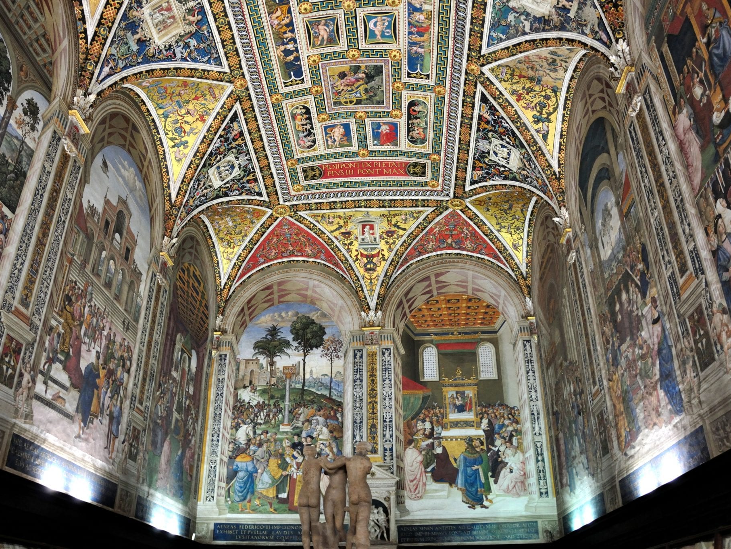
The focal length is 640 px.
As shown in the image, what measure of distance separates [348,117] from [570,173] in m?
4.77

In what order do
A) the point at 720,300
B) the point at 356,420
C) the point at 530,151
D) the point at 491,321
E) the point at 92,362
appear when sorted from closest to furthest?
the point at 720,300, the point at 92,362, the point at 530,151, the point at 356,420, the point at 491,321

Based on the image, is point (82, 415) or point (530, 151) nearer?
point (82, 415)

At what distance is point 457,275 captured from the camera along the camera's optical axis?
1816 centimetres

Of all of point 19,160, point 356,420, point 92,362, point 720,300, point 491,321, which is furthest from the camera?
point 491,321

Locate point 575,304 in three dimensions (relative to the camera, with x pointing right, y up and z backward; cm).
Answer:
(401, -57, -1228)

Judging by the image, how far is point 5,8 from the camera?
854 centimetres

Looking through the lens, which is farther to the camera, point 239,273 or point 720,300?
point 239,273

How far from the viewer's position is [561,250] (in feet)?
44.2

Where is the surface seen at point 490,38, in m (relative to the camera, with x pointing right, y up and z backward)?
(2.23, 4.22, -11.53)

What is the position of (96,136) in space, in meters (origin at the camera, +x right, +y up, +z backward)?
(-4.60, 2.36, -10.88)

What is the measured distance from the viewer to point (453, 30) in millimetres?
11585

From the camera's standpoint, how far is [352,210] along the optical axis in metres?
16.7

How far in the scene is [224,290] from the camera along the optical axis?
17558mm

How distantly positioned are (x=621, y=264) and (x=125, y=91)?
9172 mm

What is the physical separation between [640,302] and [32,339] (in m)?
8.47

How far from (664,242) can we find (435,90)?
6.43 m

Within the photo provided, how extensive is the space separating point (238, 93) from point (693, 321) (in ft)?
30.4

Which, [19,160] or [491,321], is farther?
[491,321]

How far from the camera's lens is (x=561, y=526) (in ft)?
48.0

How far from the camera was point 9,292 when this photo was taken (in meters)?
8.15

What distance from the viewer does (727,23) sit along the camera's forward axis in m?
6.45

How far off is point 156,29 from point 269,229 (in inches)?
273
